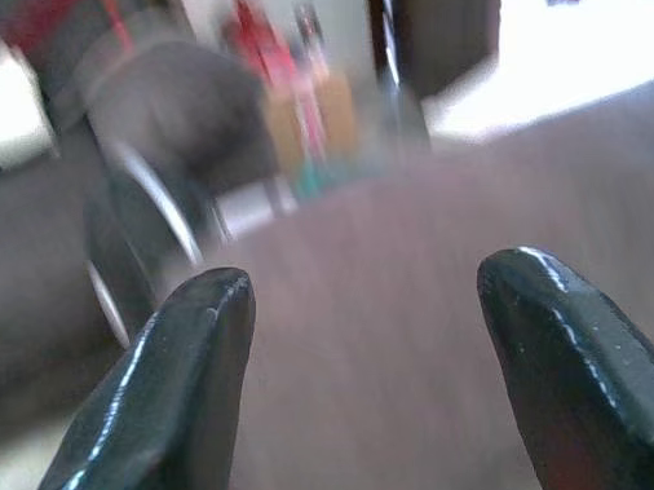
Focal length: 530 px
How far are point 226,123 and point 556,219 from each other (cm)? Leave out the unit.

57.7

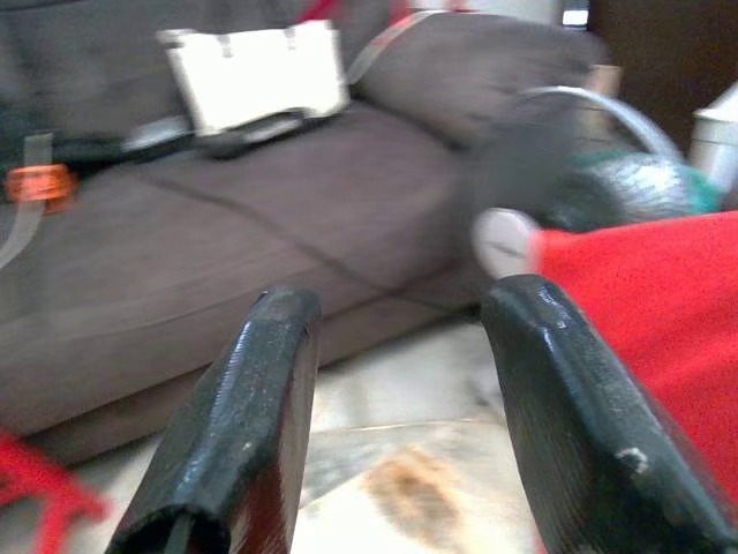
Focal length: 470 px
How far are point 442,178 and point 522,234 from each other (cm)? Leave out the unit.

25.0

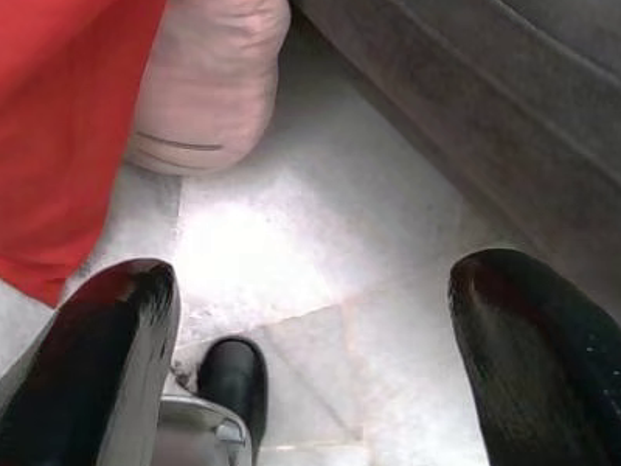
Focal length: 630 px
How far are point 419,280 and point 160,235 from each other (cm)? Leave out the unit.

27.0

